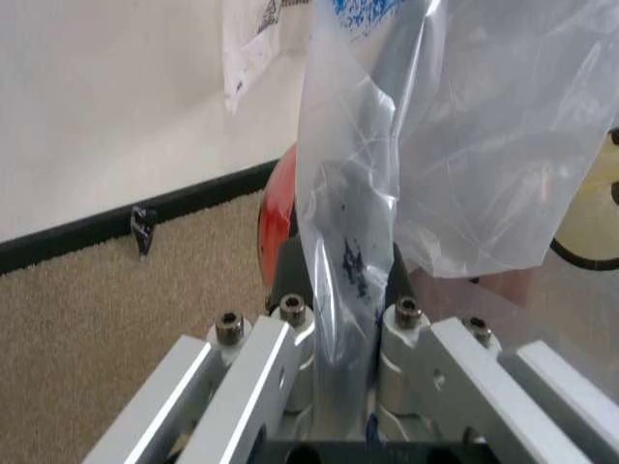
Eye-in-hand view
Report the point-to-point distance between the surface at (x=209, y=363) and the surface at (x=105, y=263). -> About 53.3 centimeters
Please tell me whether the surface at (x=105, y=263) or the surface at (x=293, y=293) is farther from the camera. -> The surface at (x=105, y=263)
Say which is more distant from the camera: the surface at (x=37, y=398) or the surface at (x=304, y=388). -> The surface at (x=37, y=398)
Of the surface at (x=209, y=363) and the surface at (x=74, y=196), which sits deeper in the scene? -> The surface at (x=74, y=196)
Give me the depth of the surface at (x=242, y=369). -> About 7.0 centimeters
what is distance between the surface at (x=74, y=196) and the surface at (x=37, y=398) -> About 21.3 centimeters
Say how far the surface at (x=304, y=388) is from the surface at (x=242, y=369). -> About 2.9 centimeters
